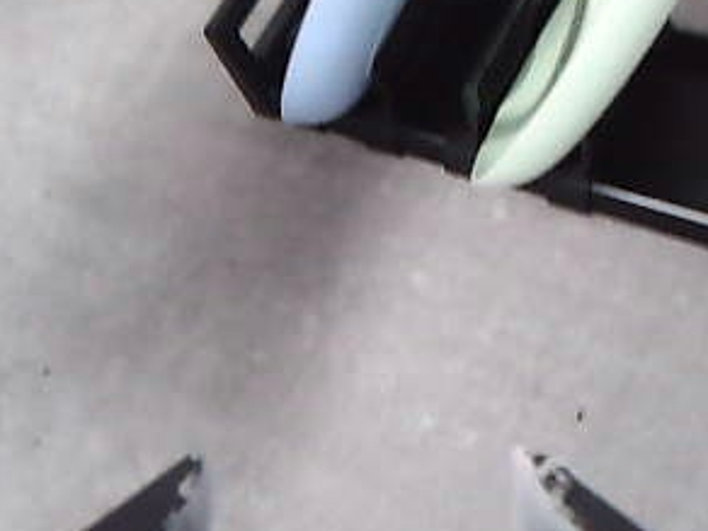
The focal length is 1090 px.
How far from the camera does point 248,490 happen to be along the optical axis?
0.553m

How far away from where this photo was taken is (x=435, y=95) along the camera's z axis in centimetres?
61.1

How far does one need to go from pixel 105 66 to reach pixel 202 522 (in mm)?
639

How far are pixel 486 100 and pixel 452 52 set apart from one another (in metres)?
0.074

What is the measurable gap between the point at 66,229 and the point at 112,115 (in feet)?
0.272

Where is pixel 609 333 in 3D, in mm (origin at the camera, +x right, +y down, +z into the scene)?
(126, 34, 535)

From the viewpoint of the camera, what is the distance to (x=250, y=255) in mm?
619

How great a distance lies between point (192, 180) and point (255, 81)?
0.072 metres

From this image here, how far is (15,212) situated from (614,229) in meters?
0.368

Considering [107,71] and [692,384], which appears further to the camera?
[107,71]

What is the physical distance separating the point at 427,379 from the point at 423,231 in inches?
3.42

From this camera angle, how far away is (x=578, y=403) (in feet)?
1.718

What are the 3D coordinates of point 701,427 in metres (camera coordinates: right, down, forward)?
(0.160, 0.075, 0.500)

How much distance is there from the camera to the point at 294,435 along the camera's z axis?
22.05 inches

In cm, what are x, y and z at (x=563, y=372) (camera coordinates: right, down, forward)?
(10.3, 5.2, 53.3)

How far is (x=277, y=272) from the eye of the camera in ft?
1.995

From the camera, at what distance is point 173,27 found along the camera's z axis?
28.38 inches

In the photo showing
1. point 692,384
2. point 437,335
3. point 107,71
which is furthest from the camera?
point 107,71

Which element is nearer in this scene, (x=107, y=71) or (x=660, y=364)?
(x=660, y=364)

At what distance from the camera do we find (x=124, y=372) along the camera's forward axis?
60.8 centimetres

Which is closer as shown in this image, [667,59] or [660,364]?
[660,364]

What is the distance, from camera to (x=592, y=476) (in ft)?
1.658

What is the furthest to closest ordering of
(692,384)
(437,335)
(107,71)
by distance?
(107,71), (437,335), (692,384)
